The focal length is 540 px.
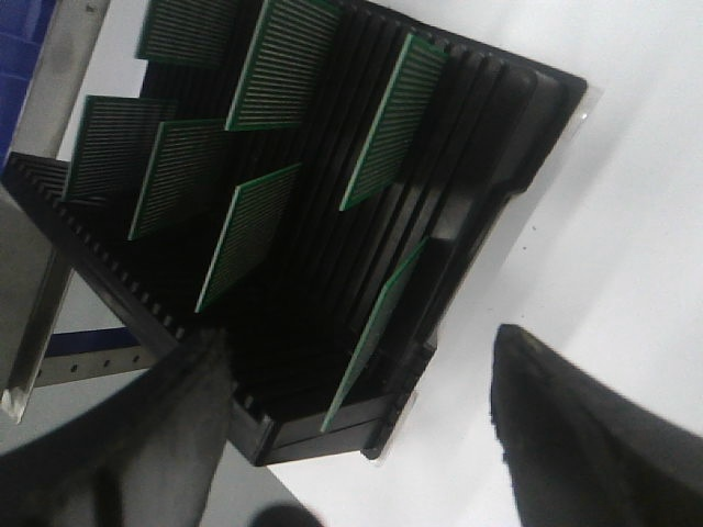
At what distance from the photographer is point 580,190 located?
23.2cm

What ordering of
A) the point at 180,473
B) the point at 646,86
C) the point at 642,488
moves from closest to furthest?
the point at 642,488 < the point at 180,473 < the point at 646,86

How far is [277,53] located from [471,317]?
14.8 centimetres

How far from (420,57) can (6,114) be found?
15.20 inches

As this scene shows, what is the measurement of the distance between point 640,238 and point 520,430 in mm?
153

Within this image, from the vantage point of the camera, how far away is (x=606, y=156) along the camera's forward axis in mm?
227

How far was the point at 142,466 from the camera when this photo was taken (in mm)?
76

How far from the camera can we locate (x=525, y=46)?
250 millimetres

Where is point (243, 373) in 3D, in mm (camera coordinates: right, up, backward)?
(-44, -54, -217)

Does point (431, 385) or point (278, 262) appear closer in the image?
point (431, 385)

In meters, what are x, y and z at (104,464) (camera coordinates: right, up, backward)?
(-0.031, -0.028, -0.068)

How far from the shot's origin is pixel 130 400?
0.275ft

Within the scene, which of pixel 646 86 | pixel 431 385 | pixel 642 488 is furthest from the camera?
pixel 431 385

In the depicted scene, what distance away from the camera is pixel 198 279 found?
268 millimetres

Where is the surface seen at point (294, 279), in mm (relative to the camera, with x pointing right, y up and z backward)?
(-31, -22, -288)

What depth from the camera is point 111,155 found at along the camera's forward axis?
11.84 inches

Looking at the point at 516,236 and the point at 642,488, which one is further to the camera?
the point at 516,236

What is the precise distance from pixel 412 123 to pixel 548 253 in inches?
3.26

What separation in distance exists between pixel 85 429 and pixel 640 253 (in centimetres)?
21.0

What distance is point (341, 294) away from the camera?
27.2 cm

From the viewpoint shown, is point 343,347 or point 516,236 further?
point 343,347

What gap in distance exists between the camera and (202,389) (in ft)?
0.315

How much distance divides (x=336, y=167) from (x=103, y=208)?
13.4 cm
